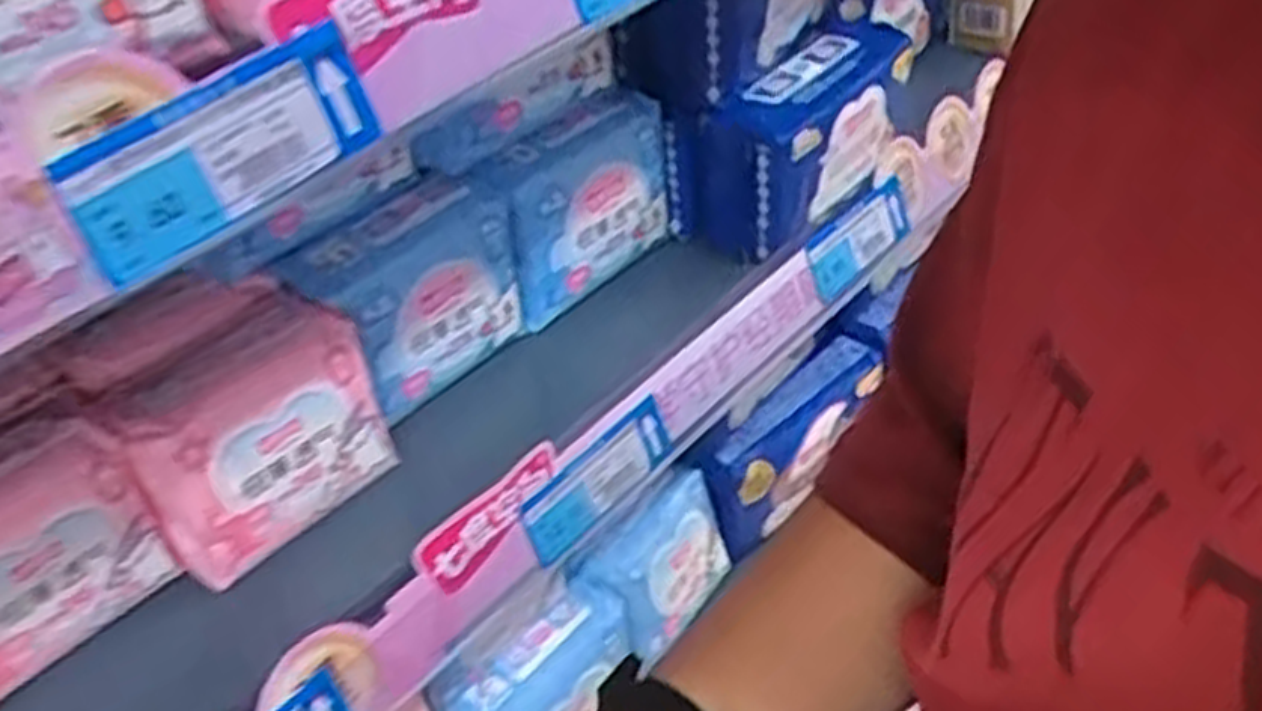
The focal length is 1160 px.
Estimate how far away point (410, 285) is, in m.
0.552
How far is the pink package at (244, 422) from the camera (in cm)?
51.8
